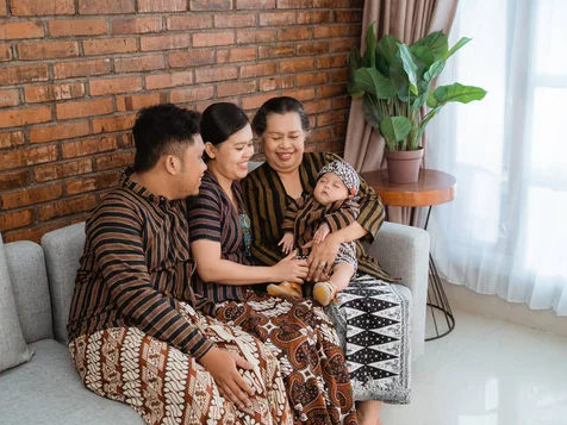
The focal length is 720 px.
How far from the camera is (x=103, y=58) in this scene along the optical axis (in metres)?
2.59

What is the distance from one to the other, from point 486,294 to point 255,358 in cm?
184

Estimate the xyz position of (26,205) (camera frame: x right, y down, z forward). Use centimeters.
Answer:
(-88, -2, 249)

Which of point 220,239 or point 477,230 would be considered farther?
point 477,230

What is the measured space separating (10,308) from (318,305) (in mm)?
984

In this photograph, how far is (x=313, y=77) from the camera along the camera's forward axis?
3.47 metres

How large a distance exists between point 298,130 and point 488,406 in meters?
1.29

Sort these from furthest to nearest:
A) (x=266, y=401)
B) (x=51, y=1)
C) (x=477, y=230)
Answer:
1. (x=477, y=230)
2. (x=51, y=1)
3. (x=266, y=401)

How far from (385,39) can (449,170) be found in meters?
0.75

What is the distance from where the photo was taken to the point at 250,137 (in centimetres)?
254

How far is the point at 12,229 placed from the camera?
2.46m

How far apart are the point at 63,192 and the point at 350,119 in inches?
61.5

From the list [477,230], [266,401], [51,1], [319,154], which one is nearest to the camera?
[266,401]

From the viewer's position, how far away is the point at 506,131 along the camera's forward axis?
3.36 metres

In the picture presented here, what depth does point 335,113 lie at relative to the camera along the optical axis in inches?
143

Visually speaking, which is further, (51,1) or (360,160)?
(360,160)

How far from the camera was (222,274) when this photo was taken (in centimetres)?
241

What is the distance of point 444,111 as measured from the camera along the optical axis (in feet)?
11.6

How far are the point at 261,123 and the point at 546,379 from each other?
1.58 metres

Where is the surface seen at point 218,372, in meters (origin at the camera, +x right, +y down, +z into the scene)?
(-0.18, 0.44, 2.01)

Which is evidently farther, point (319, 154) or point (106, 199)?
point (319, 154)

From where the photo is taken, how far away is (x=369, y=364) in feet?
8.10

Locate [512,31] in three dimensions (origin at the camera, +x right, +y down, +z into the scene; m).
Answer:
(1.04, -0.82, 3.26)
